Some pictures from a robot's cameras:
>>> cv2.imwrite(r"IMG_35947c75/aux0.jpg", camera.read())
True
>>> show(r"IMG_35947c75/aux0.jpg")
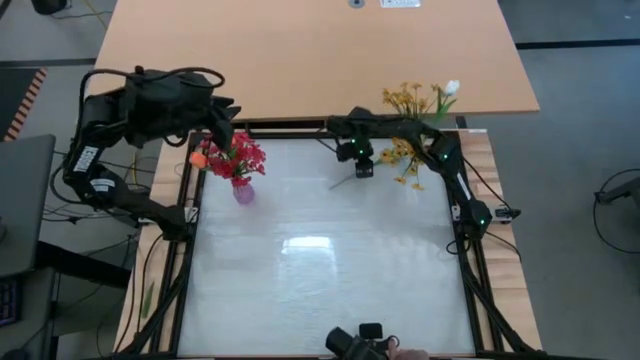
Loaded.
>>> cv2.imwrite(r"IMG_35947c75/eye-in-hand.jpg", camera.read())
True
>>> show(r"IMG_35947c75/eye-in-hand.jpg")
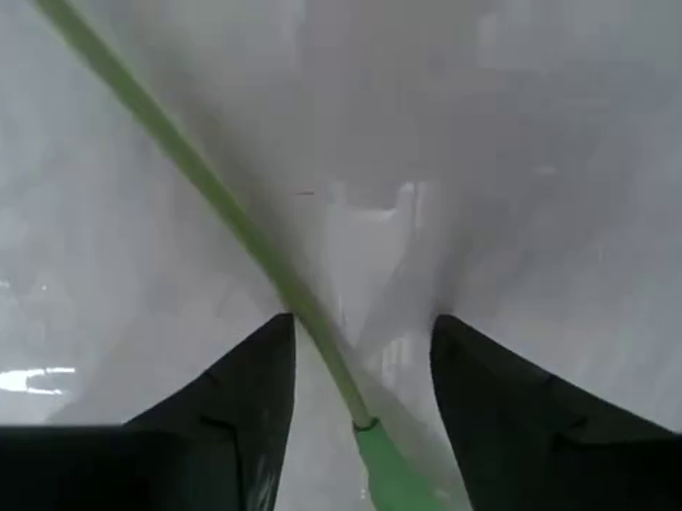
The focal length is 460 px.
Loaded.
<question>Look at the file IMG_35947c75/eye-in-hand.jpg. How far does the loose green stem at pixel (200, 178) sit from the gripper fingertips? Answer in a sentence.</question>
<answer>The gap from the gripper tips to the loose green stem at pixel (200, 178) is around 51 mm.</answer>
